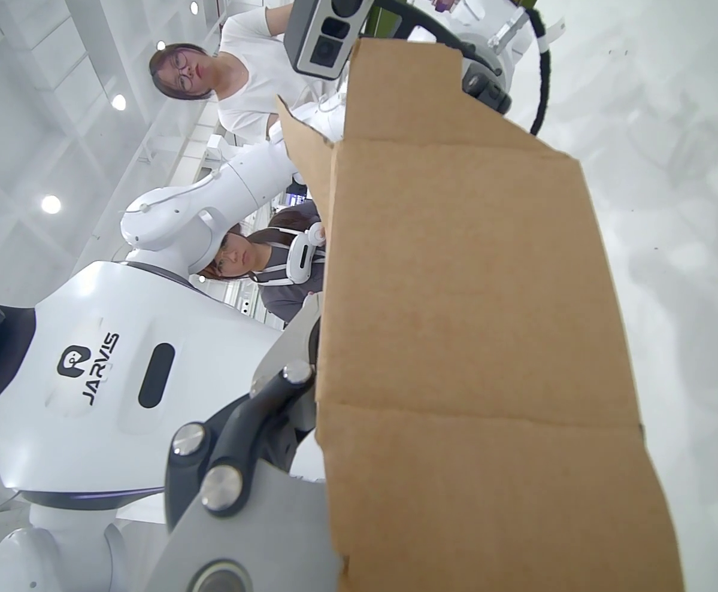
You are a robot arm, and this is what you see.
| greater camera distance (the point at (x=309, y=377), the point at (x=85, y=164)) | The point at (x=85, y=164) |
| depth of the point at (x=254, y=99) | 94.2 centimetres |
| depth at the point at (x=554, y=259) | 6.8 centimetres |
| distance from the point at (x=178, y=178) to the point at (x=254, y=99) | 540.4 centimetres |
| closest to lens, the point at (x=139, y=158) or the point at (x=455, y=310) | The point at (x=455, y=310) |
